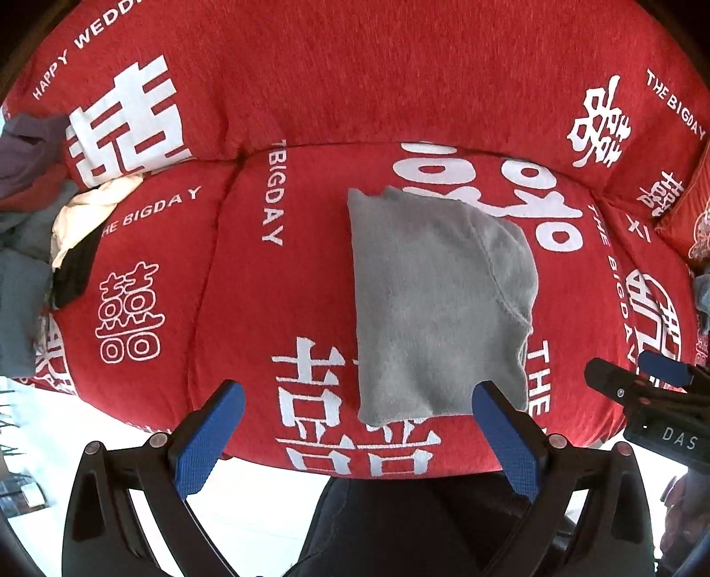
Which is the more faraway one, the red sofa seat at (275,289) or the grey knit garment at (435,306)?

The red sofa seat

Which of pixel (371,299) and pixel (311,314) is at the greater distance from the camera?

Pixel (311,314)

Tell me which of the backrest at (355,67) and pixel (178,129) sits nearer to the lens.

The backrest at (355,67)

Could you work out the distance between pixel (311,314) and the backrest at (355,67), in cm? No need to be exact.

32 centimeters

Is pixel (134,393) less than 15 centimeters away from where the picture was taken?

No

